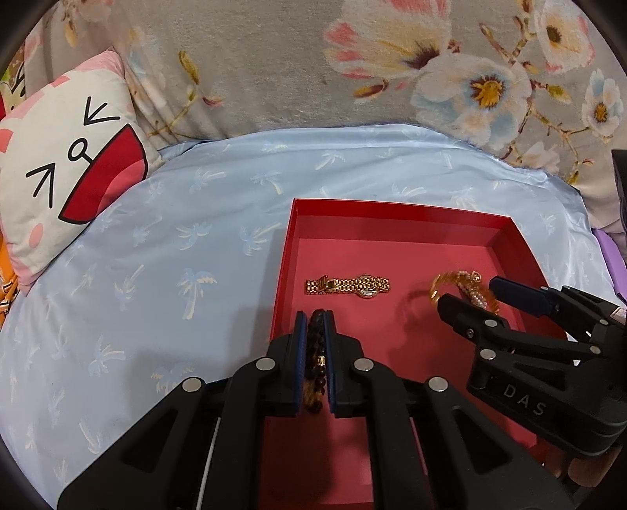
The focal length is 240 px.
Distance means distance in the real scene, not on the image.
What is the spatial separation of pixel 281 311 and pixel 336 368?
0.081 metres

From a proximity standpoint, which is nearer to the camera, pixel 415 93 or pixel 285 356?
pixel 285 356

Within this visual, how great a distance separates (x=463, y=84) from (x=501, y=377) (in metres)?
0.395

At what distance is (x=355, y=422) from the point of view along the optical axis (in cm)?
13.3

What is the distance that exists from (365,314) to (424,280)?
0.230 ft

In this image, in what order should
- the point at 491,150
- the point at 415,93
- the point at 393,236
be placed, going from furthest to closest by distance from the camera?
the point at 491,150
the point at 415,93
the point at 393,236

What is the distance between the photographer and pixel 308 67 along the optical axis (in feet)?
0.912

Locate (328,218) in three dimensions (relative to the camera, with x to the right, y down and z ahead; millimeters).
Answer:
(14, -34, 225)

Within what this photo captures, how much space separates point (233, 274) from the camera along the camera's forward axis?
217 millimetres

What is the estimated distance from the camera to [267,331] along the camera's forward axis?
0.182 metres

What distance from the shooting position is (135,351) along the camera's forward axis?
0.517ft

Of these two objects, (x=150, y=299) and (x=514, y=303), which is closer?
(x=514, y=303)

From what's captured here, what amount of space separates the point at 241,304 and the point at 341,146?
0.271 metres

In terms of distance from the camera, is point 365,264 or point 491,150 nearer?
point 365,264

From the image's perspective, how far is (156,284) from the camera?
206 millimetres

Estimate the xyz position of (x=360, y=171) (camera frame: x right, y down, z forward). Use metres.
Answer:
(0.060, -0.106, 0.291)

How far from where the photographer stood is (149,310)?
18.6 centimetres

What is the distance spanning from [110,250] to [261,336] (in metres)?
0.243

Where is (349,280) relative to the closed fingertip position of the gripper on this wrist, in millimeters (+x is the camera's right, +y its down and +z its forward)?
(31, -13, 76)

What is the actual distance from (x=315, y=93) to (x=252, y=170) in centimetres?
16.2

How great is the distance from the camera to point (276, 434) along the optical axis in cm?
12.7

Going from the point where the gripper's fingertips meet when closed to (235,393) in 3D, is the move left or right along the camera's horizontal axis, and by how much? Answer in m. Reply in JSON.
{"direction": "left", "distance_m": 0.024}

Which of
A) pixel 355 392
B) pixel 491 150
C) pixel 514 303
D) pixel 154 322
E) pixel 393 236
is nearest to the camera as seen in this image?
pixel 355 392

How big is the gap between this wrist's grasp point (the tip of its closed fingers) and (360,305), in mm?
76

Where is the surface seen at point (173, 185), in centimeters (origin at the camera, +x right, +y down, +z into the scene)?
(-20.0, -9.9, 29.2)

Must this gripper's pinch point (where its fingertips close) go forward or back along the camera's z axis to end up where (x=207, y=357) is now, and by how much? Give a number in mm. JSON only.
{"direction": "forward", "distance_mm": 33}

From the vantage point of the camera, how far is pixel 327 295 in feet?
0.662
